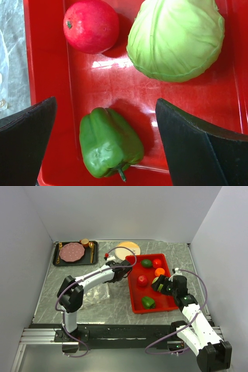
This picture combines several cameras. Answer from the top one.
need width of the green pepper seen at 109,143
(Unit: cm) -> 7.8 cm wide.
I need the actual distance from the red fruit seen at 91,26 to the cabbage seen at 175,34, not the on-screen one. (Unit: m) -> My estimate is 0.109 m.
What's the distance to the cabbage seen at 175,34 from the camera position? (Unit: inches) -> Roughly 6.1 in from the viewpoint.
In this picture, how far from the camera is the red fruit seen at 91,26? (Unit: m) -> Close to 0.219 m.
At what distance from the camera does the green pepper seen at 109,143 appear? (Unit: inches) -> I'd say 8.2 in.
